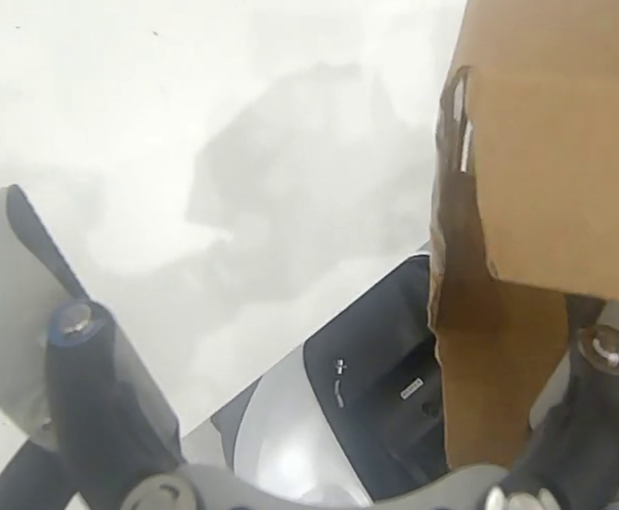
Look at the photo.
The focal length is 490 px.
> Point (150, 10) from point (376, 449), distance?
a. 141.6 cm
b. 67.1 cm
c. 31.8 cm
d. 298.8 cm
b.
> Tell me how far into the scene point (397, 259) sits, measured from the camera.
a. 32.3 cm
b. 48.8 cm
a.
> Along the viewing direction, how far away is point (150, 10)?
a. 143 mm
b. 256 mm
b.
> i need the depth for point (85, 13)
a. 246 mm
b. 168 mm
a.
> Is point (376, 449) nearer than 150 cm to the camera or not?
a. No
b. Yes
b.
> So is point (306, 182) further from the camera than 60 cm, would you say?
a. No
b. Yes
a.
